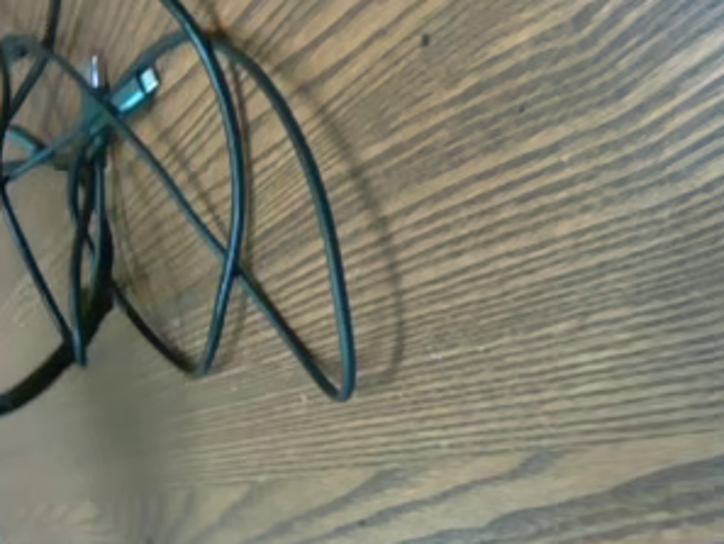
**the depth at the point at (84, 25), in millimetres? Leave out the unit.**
354

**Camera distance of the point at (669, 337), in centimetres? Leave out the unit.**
16.5

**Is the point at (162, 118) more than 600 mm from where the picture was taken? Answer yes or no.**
no

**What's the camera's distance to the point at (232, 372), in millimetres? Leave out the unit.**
332

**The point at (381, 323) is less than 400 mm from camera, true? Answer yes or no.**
yes

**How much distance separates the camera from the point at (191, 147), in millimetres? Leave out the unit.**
307

